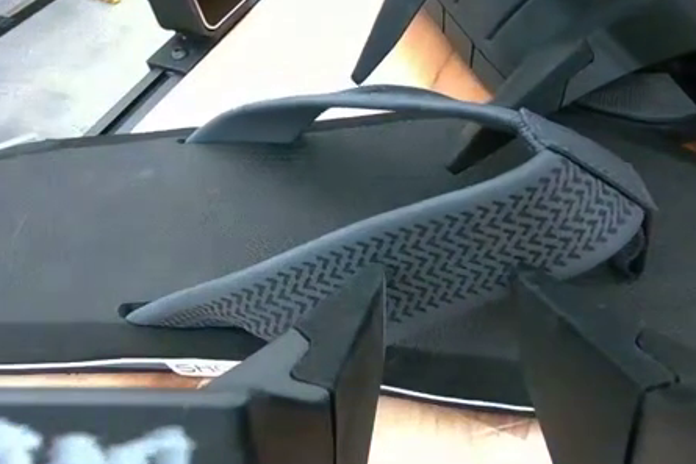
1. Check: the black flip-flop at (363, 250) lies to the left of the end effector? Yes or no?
yes
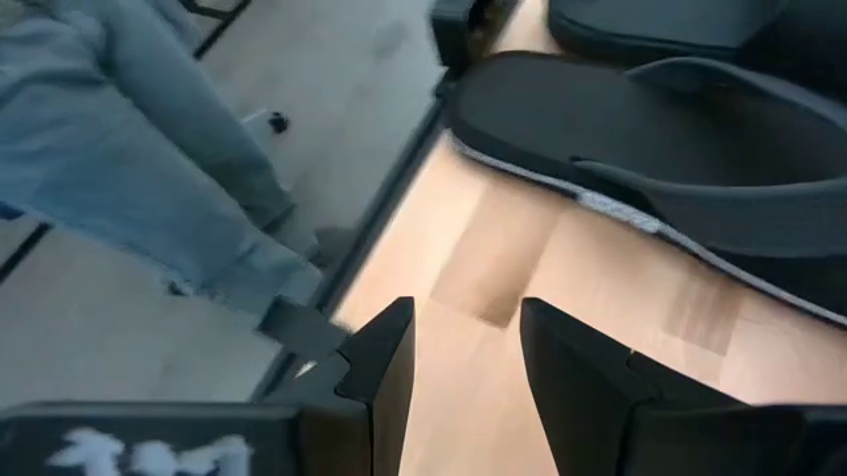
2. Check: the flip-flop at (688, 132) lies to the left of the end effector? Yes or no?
no
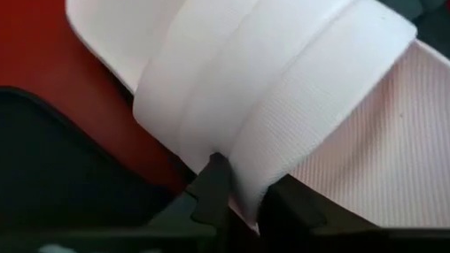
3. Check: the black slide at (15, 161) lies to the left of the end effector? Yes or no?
yes
